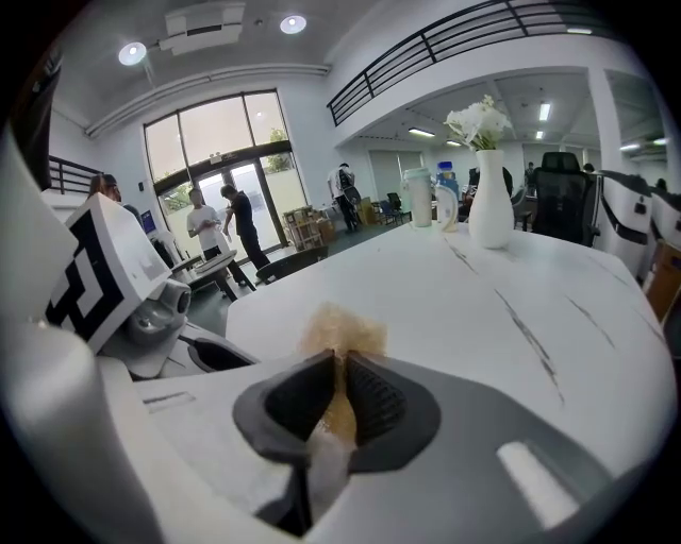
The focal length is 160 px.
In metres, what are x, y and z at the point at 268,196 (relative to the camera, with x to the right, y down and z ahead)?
(-1.915, -1.998, 3.797)

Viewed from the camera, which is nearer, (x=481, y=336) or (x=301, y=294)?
(x=481, y=336)

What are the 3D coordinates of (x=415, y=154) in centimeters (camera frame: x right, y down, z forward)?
(273.4, -433.7, 485.7)

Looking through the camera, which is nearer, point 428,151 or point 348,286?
point 348,286

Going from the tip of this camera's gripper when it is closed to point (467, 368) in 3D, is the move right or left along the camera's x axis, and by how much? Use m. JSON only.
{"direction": "right", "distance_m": 0.123}

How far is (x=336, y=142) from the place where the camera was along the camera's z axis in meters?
3.744

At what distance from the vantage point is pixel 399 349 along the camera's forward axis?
15.5cm

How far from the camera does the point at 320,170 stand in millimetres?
3879

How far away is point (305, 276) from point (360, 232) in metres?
3.736

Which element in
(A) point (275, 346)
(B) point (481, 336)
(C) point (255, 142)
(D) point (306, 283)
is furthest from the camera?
(C) point (255, 142)

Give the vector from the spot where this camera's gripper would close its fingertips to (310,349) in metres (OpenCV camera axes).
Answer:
(-0.019, 0.012, 0.020)

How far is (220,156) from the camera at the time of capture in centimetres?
286.9

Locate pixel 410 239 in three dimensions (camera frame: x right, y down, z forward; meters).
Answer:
(0.192, -0.090, 0.424)

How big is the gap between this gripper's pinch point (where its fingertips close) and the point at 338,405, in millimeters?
45

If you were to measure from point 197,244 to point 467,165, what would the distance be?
7924 millimetres

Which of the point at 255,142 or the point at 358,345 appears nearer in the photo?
the point at 358,345

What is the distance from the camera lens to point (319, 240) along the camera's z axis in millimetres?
3347

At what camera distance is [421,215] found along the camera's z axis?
48.2 centimetres

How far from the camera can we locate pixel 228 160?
300.7 centimetres

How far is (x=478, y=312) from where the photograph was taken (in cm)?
16.0

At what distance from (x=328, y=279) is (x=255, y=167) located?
4.660 meters

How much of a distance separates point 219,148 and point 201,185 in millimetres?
1020

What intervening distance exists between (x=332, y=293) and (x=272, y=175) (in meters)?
4.652

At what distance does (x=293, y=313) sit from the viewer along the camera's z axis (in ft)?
0.839

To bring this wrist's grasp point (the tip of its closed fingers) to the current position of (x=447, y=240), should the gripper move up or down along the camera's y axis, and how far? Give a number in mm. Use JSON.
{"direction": "up", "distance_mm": 132}

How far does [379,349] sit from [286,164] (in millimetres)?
4950

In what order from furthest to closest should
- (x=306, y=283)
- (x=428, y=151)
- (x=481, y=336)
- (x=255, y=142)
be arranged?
(x=428, y=151) > (x=255, y=142) > (x=306, y=283) > (x=481, y=336)
